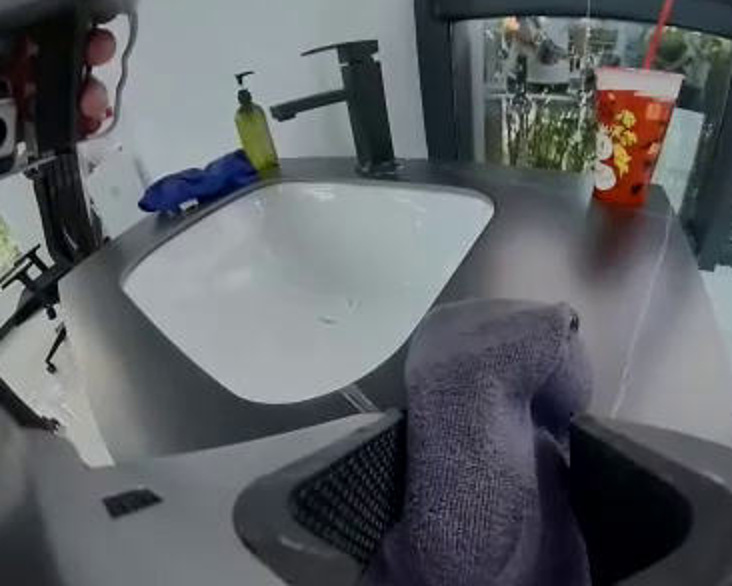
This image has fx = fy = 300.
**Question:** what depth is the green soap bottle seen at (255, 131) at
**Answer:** around 56.0 centimetres

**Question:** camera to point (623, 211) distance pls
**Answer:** around 21.8 centimetres

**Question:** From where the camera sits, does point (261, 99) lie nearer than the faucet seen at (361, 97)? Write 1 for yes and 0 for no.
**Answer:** 0

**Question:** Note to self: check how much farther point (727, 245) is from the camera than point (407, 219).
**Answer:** around 7.2 centimetres

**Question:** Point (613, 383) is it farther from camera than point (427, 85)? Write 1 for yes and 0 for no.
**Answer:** 0

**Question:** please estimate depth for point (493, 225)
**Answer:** around 25.3 centimetres

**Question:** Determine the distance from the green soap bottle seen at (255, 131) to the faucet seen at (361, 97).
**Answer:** around 28.4 centimetres

